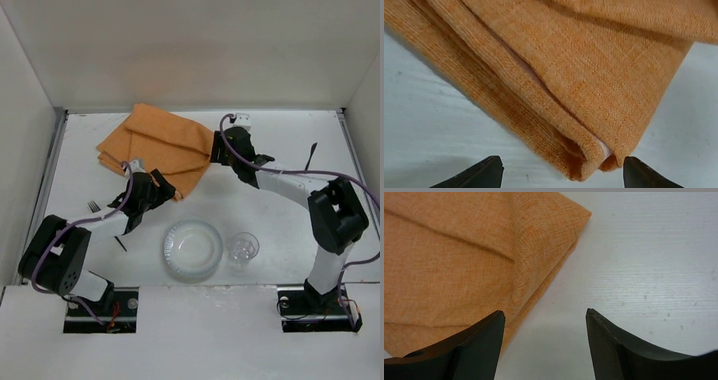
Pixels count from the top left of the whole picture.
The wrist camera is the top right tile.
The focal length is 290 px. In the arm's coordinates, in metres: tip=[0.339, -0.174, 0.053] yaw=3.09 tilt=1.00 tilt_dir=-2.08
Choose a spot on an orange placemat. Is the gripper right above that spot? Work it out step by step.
Orange placemat: pixel (584, 38)
Spot straight below the gripper: (530, 155)
Gap right in the image ~ 0.034 m
Gap up in the image ~ 0.076 m
Image right, in the arm's axes = (cos(yaw), sin(yaw)) = (cos(3.09), sin(3.09)) = (-0.999, 0.052)
Image up, in the arm's axes = (-sin(yaw), cos(yaw)) = (-0.052, -0.999)
Move = gap right * image right + gap up * image up = 0.034 * (-0.999, 0.052) + 0.076 * (-0.052, -0.999) = (-0.038, -0.074) m
Goal = tip + move = (0.339, -0.174) + (-0.038, -0.074) = (0.301, -0.248) m
Length of the move = sqrt((-0.038)**2 + (-0.074)**2) = 0.083 m
Lined up (within 0.02 m)? 0.083 >= 0.02, so no
